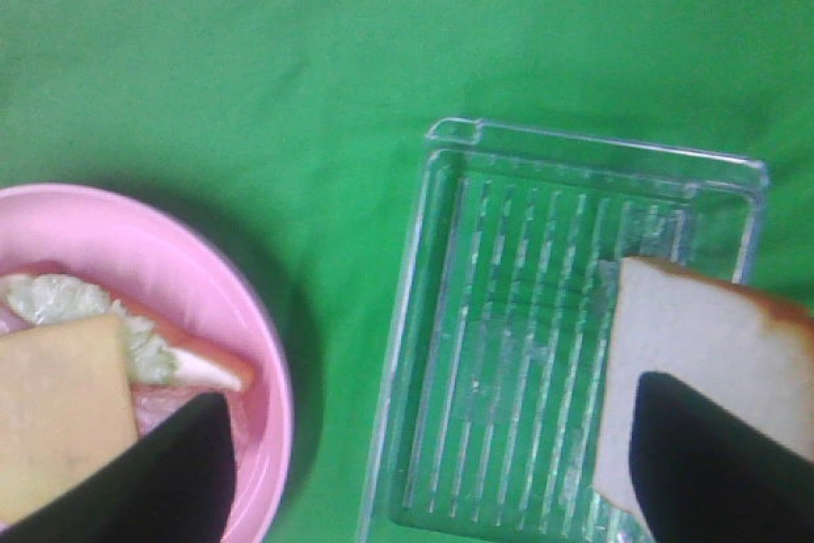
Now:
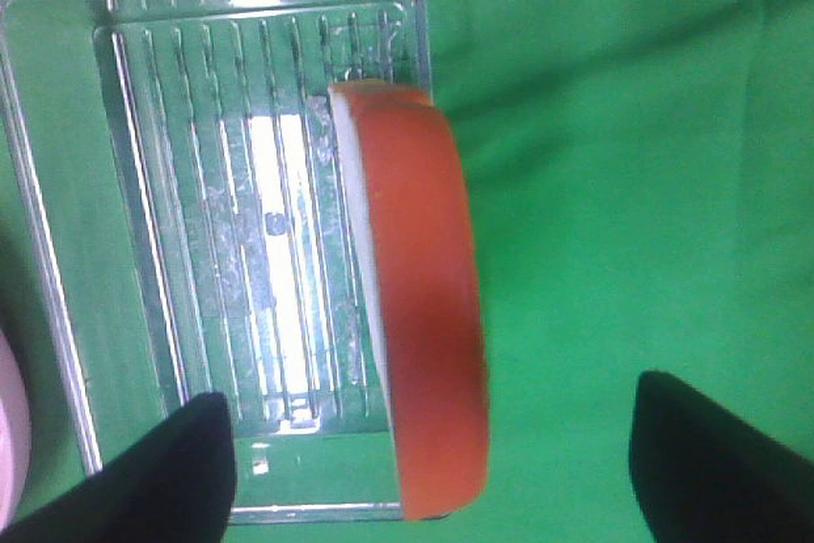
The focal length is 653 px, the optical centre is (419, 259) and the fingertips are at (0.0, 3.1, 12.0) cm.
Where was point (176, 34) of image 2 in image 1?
[509, 188]
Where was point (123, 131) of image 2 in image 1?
[442, 247]
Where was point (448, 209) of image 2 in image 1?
out of view
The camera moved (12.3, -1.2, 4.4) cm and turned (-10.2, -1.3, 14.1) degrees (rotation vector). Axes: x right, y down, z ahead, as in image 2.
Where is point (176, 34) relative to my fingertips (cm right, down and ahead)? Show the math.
Same point in image 1: (509, 188)
Lens distortion: small
With the camera's turn undone = (509, 188) rotated by (10.2, 1.3, -14.1) degrees = (492, 45)
Parallax in x = 492 - 176 = 316 px
Pixels from centre = 492 - 419 = 73 px
Depth = (focal length * move right - pixels from centre * move ahead) / parallax = (653 * 12.3 - 73 * 4.4) / 316 = (8031.9 - 321.2) / 316 = 7710.7 / 316 = 24.4 cm
Right of the camera = (x - centre x) * depth / focal length = (176 - 419) * 24.4 / 653 = -9.1 cm
Down from the camera = (y - centre y) * depth / focal length = (34 - 259) * 24.4 / 653 = -8.4 cm
Offset = (right, down, depth) - fingertips = (-9.1, -8.4, 24.4) - (0.0, 3.1, 12.0) = (-9.1, -11.5, 12.4) cm
Between the fingers? no
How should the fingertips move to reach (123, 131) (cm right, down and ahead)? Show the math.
Same point in image 1: (442, 247)
Lens distortion: small
With the camera's turn undone = (442, 247) rotated by (10.2, 1.3, -14.1) degrees = (439, 123)
Parallax in x = 439 - 123 = 316 px
Pixels from centre = 439 - 419 = 20 px
Depth = (focal length * move right - pixels from centre * move ahead) / parallax = (653 * 12.3 - 20 * 4.4) / 316 = (8031.9 - 88) / 316 = 7943.9 / 316 = 25.1 cm
Right of the camera: about -11.2 cm
Down from the camera: about -4.9 cm
Offset = (right, down, depth) - fingertips = (-11.2, -4.9, 25.1) - (0.0, 3.1, 12.0) = (-11.2, -8.0, 13.1) cm
Between the fingers? no
